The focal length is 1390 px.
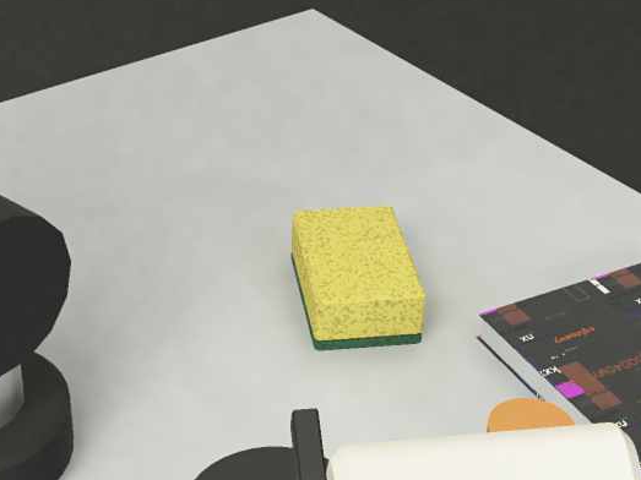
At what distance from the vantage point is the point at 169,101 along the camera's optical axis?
3.214 feet

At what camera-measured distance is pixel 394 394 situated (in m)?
0.721

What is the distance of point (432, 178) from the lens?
2.961 ft

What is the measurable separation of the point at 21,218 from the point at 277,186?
327 mm

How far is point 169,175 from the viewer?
89.5 cm

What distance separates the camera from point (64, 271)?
612mm

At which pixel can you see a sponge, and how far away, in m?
[356,278], 0.748 m

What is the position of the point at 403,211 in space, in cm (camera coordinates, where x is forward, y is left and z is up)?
(86.8, -5.2, 1.8)

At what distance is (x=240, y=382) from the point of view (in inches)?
28.53

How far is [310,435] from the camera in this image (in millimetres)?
306

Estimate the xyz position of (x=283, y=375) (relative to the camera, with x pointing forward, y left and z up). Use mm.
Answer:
(731, 19, -71)

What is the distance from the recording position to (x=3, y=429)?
0.636 meters
